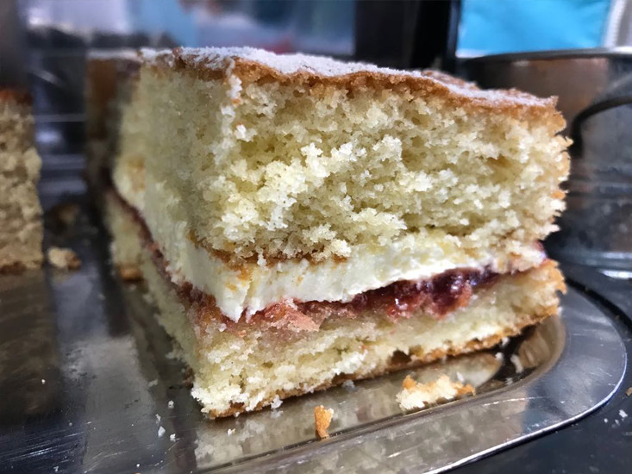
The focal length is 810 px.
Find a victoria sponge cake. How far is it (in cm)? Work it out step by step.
Pixel: (331, 217)
Opposite edges: (110, 207), (552, 227)
Size in the image = sqrt((552 - 110)**2 + (227 - 207)**2) = 442 px
Physical size ~ 7.8 cm
Depth = focal length * physical size / size in the image = 810 * 7.8 / 442 = 14.3 cm
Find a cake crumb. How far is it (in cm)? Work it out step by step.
Pixel: (430, 392)
Opposite edges: (397, 396), (472, 387)
Size in the image = sqrt((472 - 397)**2 + (396 - 387)**2) = 76 px
Physical size ~ 1.4 cm
Depth = focal length * physical size / size in the image = 810 * 1.4 / 76 = 14.9 cm
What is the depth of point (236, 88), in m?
0.12
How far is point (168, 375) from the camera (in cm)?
15.3
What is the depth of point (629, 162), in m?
0.18
